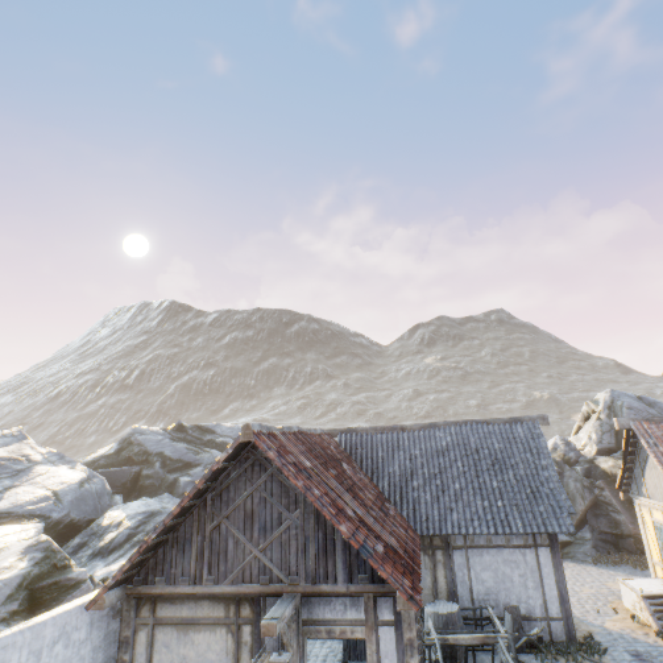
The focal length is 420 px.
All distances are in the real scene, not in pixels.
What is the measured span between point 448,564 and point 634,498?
8.55m

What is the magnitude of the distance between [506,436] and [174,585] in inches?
421

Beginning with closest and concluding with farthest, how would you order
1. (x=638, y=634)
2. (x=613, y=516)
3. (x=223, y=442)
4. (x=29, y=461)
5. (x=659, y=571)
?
(x=638, y=634) < (x=659, y=571) < (x=613, y=516) < (x=29, y=461) < (x=223, y=442)

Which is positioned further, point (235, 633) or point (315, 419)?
point (315, 419)

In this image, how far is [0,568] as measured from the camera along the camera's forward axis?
434 inches

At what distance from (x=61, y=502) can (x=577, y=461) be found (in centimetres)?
2402

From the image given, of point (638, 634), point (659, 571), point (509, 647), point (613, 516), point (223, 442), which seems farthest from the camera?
point (223, 442)

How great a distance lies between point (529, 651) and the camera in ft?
38.3

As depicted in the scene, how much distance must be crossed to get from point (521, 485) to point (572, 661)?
4140 millimetres

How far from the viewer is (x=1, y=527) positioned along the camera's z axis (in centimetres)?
1573

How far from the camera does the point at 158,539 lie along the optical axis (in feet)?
28.5

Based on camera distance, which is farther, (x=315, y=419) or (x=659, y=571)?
(x=315, y=419)

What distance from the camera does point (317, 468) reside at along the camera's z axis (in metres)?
9.84

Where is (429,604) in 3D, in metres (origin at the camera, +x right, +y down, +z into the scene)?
(2.74, 7.57, 12.16)

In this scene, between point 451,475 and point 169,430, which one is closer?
point 451,475

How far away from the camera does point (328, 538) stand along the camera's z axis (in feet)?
27.7

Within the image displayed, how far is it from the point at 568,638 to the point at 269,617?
31.5 ft

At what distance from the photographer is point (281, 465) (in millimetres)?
8268

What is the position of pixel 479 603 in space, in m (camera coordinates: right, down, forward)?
(4.27, 7.80, 12.52)

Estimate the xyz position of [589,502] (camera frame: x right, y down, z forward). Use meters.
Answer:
(12.31, 8.17, 20.19)

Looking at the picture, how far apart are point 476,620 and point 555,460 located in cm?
1263

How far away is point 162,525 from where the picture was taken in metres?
8.46

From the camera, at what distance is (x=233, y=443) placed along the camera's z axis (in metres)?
8.55
